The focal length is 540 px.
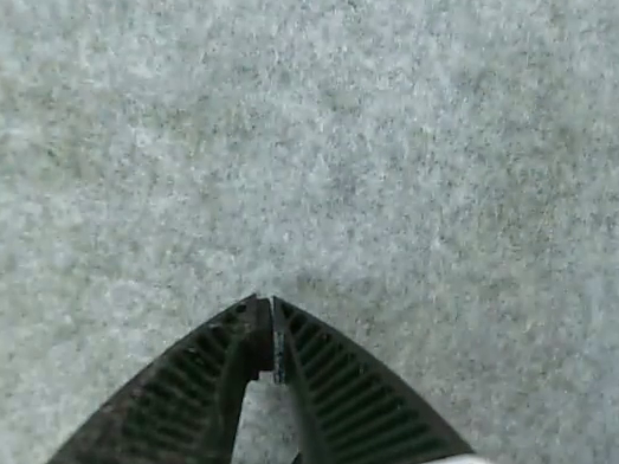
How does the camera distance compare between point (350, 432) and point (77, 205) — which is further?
point (77, 205)

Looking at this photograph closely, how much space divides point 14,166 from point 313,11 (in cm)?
9.3

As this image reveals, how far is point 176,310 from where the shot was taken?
0.476 feet

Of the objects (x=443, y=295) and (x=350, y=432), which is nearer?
(x=350, y=432)

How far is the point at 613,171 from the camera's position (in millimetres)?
158

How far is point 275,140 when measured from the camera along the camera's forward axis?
15.1 centimetres

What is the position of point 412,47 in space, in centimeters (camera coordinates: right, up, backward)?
(3.0, 5.3, -15.6)

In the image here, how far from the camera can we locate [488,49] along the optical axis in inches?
6.20

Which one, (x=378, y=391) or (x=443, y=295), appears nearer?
(x=378, y=391)

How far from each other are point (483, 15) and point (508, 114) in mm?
30

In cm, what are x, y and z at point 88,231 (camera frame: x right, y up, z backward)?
(-6.0, 0.0, -14.5)

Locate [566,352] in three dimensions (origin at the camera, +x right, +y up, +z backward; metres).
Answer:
(0.073, -0.034, -0.152)

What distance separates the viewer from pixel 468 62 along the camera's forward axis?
0.157 m

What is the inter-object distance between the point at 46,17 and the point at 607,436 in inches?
7.69

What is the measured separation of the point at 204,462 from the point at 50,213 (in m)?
0.089

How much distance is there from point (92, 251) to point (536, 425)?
131 millimetres

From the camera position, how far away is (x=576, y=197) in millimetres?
156

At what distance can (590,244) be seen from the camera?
155 millimetres

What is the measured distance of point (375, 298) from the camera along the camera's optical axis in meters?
0.149

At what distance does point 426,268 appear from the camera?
0.151 metres

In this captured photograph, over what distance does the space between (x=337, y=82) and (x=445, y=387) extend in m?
0.091
